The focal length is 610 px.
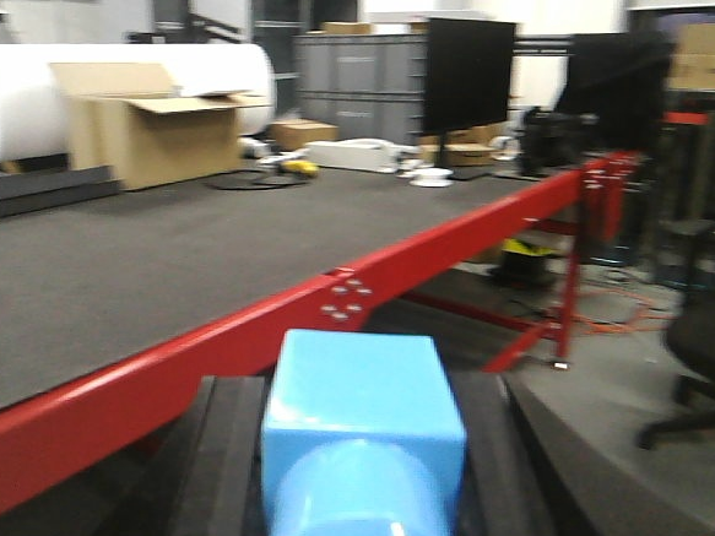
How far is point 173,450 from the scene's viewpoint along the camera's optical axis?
0.10 m

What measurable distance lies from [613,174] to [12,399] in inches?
100.89

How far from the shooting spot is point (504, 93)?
2445 millimetres

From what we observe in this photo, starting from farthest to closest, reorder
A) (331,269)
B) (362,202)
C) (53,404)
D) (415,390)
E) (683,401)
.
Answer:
(683,401), (362,202), (331,269), (53,404), (415,390)

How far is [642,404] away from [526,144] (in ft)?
3.64

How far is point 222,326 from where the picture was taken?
0.83 m

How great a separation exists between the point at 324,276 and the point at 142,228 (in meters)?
0.64

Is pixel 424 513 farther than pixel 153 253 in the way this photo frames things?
No

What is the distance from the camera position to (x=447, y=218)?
1534mm

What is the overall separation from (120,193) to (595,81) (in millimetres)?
2088

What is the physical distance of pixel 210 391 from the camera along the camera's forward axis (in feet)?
0.36

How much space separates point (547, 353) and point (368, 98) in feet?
4.69

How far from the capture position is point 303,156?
250.8 cm

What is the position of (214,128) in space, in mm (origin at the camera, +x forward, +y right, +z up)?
(2227, -529, 516)

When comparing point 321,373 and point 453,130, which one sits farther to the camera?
point 453,130

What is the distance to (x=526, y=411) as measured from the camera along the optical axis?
102 millimetres

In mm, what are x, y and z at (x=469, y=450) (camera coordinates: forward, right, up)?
(95, 17, -28)

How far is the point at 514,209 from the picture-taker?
1778 millimetres

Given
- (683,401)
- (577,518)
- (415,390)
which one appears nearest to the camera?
(577,518)

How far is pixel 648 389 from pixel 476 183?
116.9 cm

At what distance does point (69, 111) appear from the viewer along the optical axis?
170.1cm

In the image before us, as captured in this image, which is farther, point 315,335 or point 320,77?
point 320,77

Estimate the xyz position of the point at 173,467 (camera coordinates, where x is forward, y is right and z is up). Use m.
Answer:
(0.091, -0.027, -0.030)
